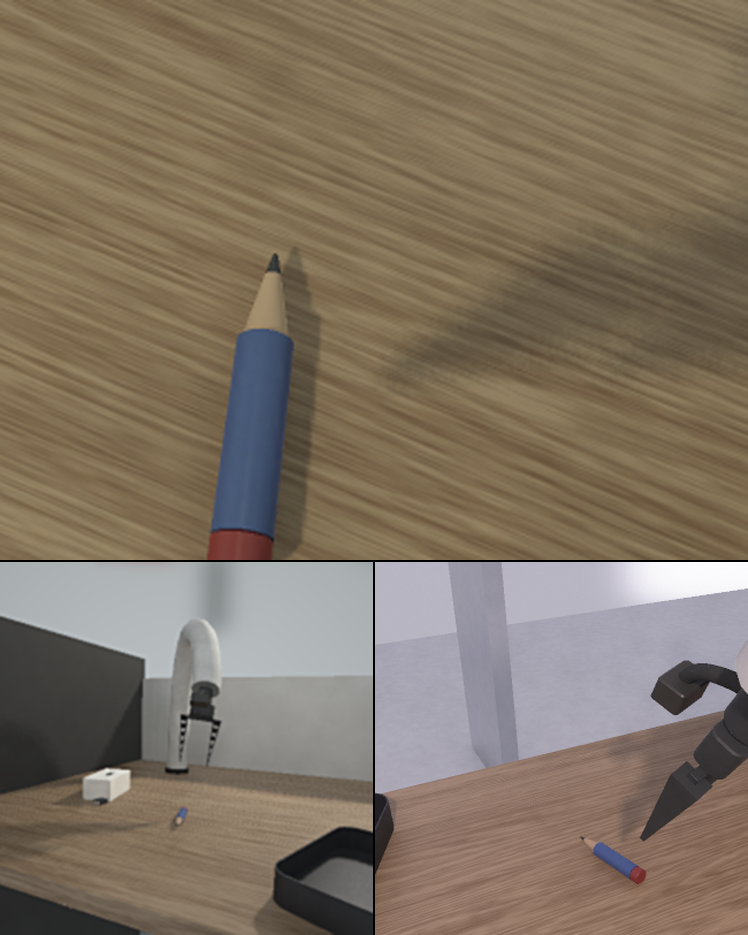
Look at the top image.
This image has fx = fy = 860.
Is point (221,14) more in the foreground than the marker near (253,440)?
no
is point (81,445) closer than 0.4m to the camera
yes
distance from point (221,14) to the marker near (253,440) (meters)? Leave out the unit.
0.185
How much distance separates the camera from point (472,112) (meters)? Leave out the unit.
0.348
From where the camera sits, does point (232,240) lie nearer than point (635,34)?
yes
